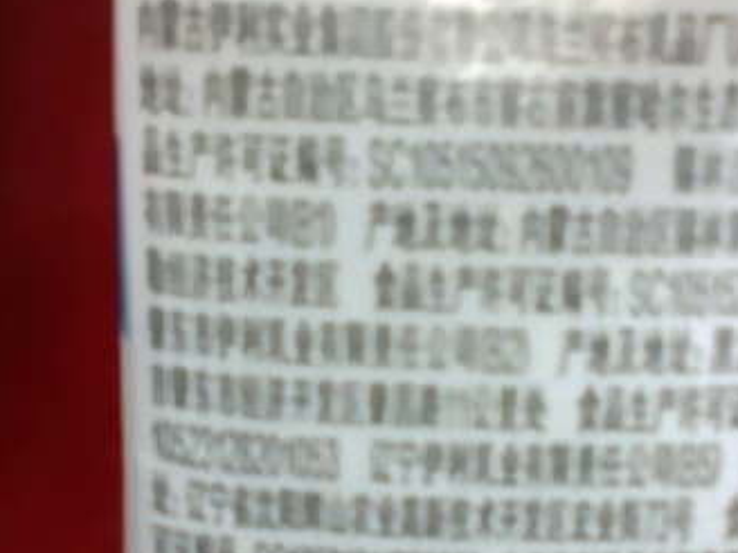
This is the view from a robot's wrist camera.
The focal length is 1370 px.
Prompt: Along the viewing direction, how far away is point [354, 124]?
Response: The depth is 6.6 cm.

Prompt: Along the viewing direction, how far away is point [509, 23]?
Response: The depth is 6.5 cm.

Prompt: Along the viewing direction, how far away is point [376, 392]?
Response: The depth is 6.7 cm.

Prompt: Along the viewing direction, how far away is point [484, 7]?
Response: The depth is 6.5 cm.

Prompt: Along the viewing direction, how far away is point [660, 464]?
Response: The depth is 6.7 cm.

